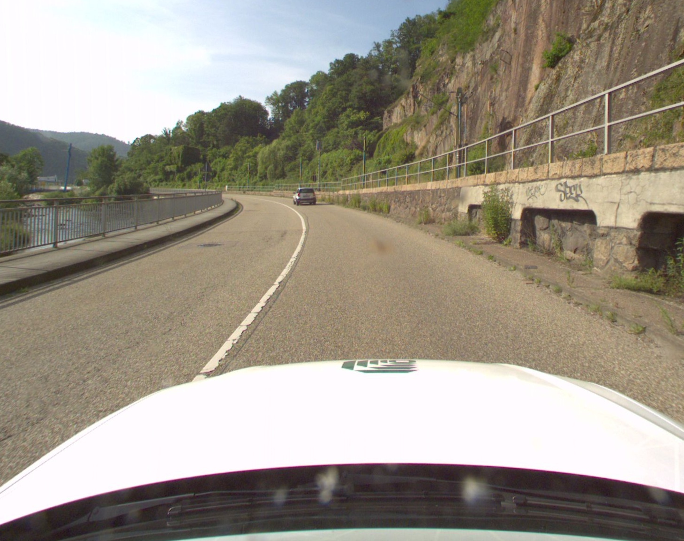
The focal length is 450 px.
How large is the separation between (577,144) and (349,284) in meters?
18.6

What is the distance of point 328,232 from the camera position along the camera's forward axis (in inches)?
655

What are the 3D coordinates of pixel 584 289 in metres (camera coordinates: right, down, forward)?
(3.31, 0.25, 6.11)

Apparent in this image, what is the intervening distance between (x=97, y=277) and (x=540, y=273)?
8.23m

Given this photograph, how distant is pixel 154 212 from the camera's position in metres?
18.5

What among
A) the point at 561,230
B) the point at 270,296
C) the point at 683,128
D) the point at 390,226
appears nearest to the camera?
the point at 270,296

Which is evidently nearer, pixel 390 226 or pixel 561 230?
pixel 561 230

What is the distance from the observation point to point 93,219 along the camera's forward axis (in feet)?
44.0

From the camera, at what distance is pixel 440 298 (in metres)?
6.35

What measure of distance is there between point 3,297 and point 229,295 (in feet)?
12.2

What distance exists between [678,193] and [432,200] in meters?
12.8

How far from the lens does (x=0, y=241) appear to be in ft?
32.4

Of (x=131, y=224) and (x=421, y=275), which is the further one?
(x=131, y=224)

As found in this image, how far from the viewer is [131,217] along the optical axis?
1619 centimetres

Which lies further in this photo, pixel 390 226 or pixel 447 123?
pixel 447 123

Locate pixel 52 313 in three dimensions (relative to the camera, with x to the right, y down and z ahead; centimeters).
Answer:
(-389, 51, 667)

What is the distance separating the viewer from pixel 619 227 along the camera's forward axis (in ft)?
21.0

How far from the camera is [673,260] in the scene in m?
5.78

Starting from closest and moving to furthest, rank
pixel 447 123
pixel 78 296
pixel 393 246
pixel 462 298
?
1. pixel 462 298
2. pixel 78 296
3. pixel 393 246
4. pixel 447 123

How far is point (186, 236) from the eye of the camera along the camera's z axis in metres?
16.9

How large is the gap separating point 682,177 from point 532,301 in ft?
7.68

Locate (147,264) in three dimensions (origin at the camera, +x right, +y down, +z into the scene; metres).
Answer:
(-4.32, -0.19, 10.70)

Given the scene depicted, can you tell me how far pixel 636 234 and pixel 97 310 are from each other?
746cm
